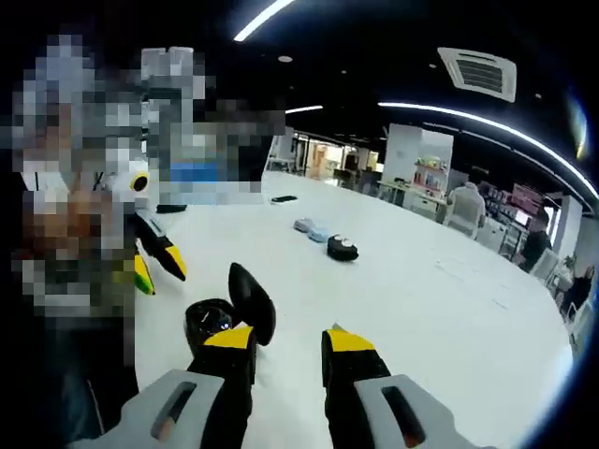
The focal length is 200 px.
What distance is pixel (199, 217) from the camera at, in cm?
48.6 centimetres from the camera.
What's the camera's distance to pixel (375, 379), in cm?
Roughly 5.6 centimetres from the viewpoint.
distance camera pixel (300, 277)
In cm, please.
Looks like 30.4 centimetres.
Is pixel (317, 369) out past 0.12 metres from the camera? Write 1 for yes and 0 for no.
1
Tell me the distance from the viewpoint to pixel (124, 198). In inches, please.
The camera is 6.8 inches from pixel (124, 198).
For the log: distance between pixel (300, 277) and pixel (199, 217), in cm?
Roughly 33.8 centimetres.
